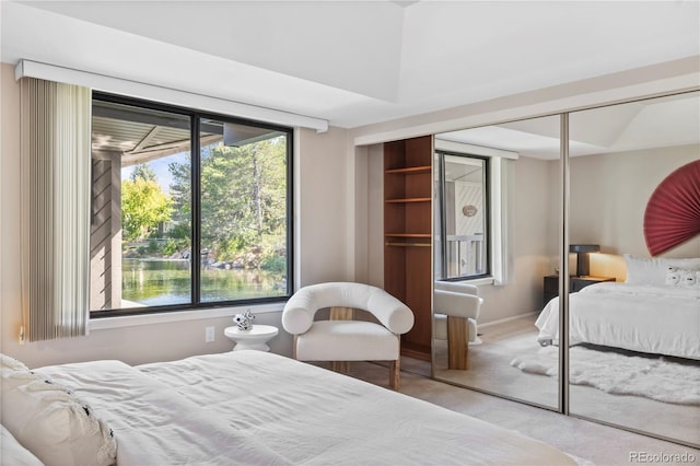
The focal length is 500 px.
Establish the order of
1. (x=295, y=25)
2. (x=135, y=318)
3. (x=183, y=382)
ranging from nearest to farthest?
(x=183, y=382) → (x=295, y=25) → (x=135, y=318)

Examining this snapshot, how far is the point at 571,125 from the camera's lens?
3.37 m

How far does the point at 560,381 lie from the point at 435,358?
111 cm

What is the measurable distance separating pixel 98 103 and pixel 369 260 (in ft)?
9.10

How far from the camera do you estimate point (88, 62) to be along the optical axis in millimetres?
3031

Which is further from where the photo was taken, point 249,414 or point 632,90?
point 632,90

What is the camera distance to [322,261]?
4719mm

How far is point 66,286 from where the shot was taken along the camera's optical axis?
3.19 m

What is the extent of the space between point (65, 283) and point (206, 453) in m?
2.29

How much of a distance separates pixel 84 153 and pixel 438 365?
313 centimetres

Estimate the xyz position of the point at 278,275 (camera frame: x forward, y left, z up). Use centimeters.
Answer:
(454, 65, -38)

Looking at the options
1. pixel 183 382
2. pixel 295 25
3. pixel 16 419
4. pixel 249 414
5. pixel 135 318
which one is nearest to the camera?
pixel 16 419

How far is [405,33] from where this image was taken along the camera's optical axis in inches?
135

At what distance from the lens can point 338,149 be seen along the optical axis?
16.0 feet

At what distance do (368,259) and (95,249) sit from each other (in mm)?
2522

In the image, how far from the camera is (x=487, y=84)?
344cm

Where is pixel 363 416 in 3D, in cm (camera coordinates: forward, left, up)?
(174, -5, -64)

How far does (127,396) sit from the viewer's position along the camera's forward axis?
1.88 meters

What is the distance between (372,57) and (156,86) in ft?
4.96

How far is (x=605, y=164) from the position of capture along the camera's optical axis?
3227 mm

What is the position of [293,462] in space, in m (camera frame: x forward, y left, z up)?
(1.42, 0.16, -0.65)

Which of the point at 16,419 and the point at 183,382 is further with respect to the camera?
the point at 183,382
